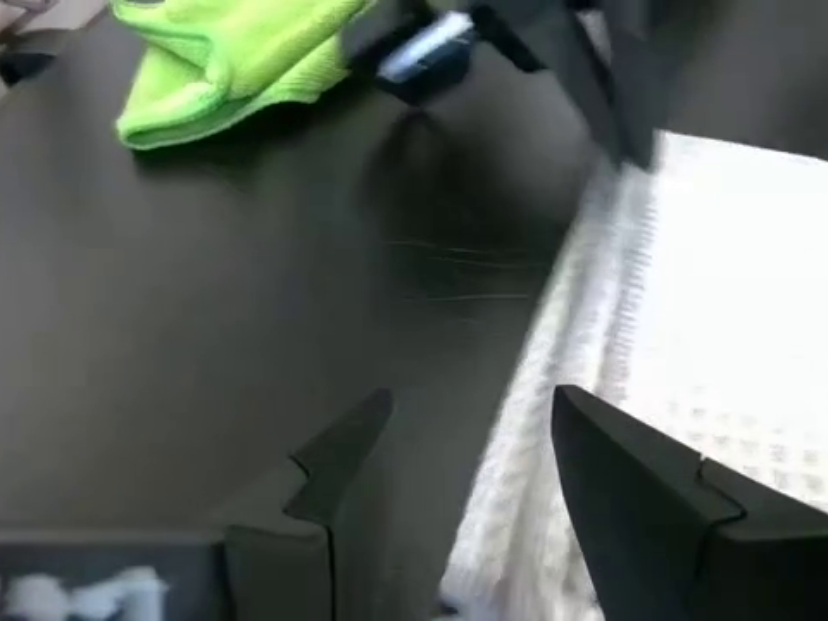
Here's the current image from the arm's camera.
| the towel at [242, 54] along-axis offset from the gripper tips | 17.0cm |
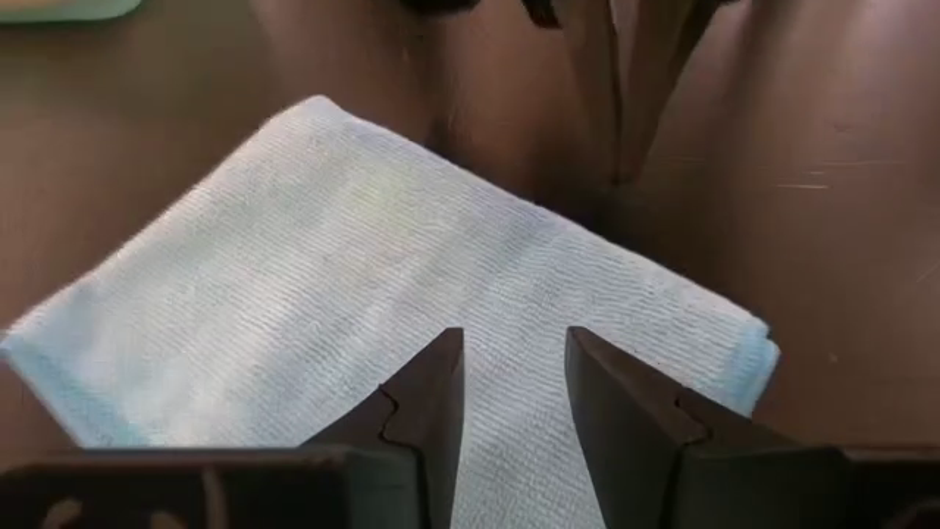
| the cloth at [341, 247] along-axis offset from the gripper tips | 7.6cm |
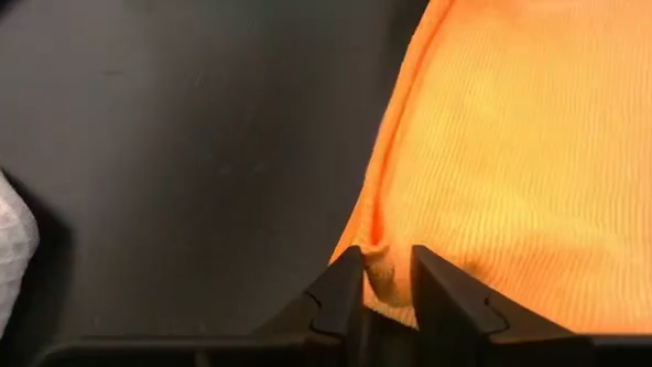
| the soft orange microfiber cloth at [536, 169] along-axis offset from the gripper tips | 4.0cm |
